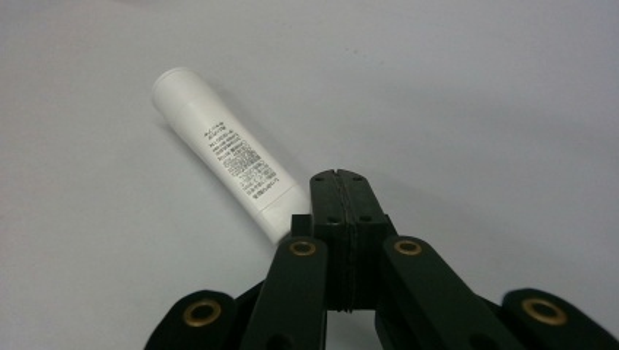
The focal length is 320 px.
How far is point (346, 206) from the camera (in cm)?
8.4
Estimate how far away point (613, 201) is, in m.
0.117
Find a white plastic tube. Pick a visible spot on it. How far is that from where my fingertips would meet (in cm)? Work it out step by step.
Where the fingertips would meet: pixel (334, 193), depth: about 11.2 cm
White plastic tube: pixel (272, 197), depth: about 10.2 cm
Ahead = object depth - fingertip depth = 10.2 - 11.2 = -1.0 cm
Right of the fingertips: about -2.1 cm
Down from the fingertips: about 0.1 cm
Distance = sqrt(ahead^2 + right^2 + down^2) = sqrt((-1.0)^2 + (-2.1)^2 + 0.1^2) = 2.3 cm
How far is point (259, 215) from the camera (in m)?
0.115
